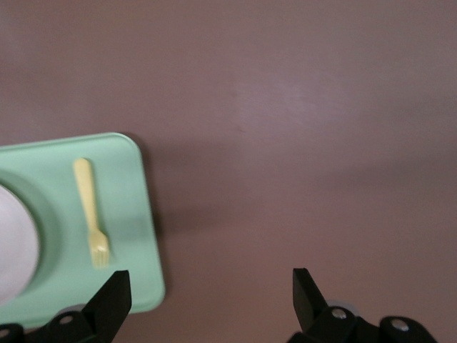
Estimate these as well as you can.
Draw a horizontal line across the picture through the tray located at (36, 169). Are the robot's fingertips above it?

no

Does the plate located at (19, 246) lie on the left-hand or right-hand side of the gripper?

left

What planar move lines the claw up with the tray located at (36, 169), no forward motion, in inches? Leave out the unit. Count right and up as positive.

[-10.1, 1.5]

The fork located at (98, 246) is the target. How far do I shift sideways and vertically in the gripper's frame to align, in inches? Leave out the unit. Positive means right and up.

[-7.0, -2.9]

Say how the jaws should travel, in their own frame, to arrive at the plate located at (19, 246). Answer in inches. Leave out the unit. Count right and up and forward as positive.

[-11.5, -2.9, 8.9]

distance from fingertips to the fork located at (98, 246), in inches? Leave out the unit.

11.8

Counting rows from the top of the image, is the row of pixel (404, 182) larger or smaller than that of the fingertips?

smaller

